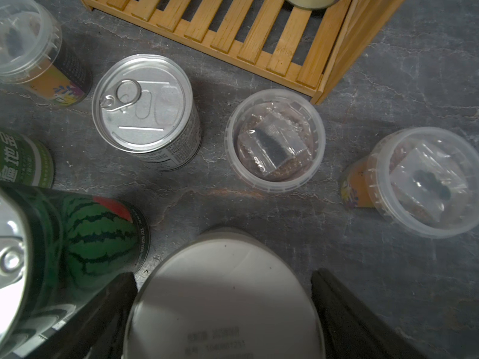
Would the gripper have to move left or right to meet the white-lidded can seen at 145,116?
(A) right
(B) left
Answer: (B) left
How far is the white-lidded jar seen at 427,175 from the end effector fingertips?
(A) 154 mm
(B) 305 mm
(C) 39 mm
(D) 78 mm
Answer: (A) 154 mm
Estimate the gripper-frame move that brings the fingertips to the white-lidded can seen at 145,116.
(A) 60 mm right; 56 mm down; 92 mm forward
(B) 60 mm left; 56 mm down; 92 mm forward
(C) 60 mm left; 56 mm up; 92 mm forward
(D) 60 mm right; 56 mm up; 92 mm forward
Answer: (C) 60 mm left; 56 mm up; 92 mm forward
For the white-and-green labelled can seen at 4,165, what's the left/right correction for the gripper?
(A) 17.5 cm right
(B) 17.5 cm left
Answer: (B) 17.5 cm left
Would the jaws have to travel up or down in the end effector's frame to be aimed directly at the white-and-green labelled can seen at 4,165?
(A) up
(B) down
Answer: (A) up
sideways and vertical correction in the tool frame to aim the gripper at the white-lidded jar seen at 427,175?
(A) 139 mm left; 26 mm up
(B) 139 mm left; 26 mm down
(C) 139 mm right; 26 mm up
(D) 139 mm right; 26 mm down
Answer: (C) 139 mm right; 26 mm up
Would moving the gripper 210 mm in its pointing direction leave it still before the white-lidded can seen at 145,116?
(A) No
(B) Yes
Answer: (A) No
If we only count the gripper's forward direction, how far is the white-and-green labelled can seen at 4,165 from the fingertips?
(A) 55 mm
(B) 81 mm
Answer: (B) 81 mm
